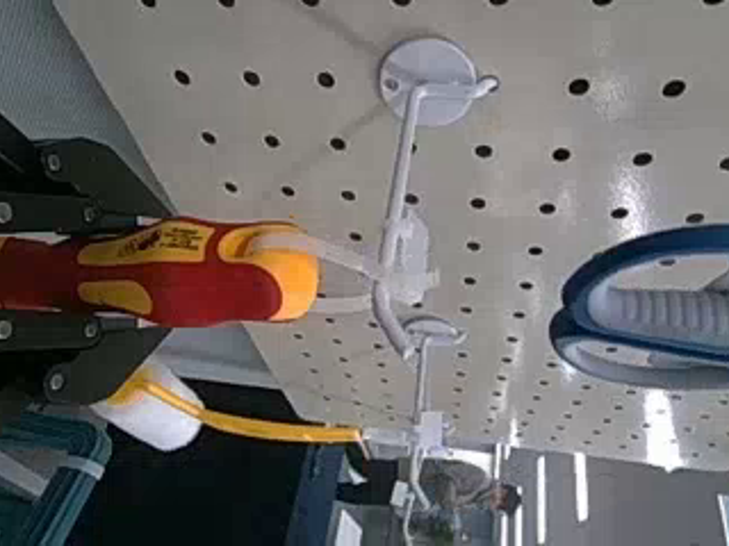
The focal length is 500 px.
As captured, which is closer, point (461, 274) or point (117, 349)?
point (117, 349)

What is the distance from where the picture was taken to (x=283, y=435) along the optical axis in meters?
0.280

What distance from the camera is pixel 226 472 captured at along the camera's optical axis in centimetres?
152.4

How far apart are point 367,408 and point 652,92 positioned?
1.146 feet

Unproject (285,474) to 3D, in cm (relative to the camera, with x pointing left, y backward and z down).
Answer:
(23.8, -150.2, 61.7)

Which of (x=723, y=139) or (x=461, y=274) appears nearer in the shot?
(x=723, y=139)

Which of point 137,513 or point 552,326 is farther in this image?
point 137,513

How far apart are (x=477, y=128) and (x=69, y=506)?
21.8 cm

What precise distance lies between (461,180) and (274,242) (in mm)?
115

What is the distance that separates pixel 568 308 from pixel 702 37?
96mm

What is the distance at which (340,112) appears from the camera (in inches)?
7.42

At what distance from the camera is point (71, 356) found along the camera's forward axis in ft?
0.371

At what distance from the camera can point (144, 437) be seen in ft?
0.998

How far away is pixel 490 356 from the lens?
321mm

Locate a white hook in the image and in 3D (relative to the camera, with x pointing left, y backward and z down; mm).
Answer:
[399,205], at (-10, -138, -19)

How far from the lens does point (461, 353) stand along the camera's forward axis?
33.0 centimetres

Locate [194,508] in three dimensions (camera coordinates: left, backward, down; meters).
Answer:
(0.497, -1.446, 0.695)

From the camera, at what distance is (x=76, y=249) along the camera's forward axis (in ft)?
0.409
